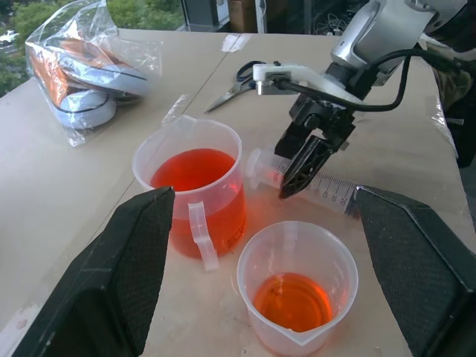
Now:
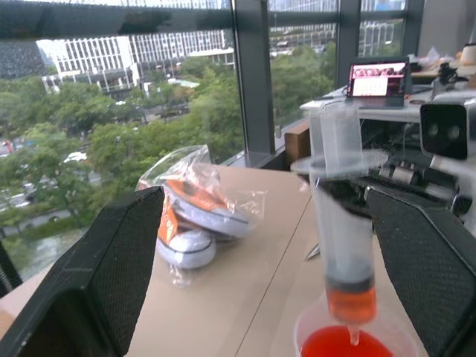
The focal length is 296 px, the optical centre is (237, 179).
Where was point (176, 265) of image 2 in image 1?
[70, 126]
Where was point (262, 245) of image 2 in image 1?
[165, 102]
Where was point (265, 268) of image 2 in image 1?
[164, 122]
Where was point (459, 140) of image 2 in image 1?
out of view
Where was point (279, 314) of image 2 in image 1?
hidden
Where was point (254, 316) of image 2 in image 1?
hidden
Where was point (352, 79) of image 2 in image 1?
out of view
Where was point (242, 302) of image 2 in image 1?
[135, 153]
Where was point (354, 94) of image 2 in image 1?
out of view
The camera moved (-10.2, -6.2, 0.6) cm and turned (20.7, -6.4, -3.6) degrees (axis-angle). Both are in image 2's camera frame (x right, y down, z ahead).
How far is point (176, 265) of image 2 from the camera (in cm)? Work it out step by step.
Match in image 1: (70, 126)
Lens distortion: small
Without the rotation = (70, 126) rotated by (-20.7, 6.4, 3.6) degrees = (112, 225)
Disparity in x = 112 - 176 = -64 px
Pixels from centre = 112 - 237 = -125 px
Depth = (focal length · move right - pixels from centre · move ahead) / disparity = (296 · (-10.2) - (-125) · 0.6) / (-64) = (-3019.2 - (-75)) / (-64) = -2944.2 / (-64) = 46.0 cm
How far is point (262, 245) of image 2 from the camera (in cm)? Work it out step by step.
Match in image 1: (165, 102)
Lens distortion: small
Without the rotation = (165, 102) rotated by (-20.7, 6.4, 3.6) degrees = (202, 208)
Disparity in x = 202 - 262 = -60 px
Pixels from centre = 202 - 237 = -35 px
Depth = (focal length · move right - pixels from centre · move ahead) / disparity = (296 · (-10.2) - (-35) · 0.6) / (-60) = (-3019.2 - (-21)) / (-60) = -2998.2 / (-60) = 50.0 cm
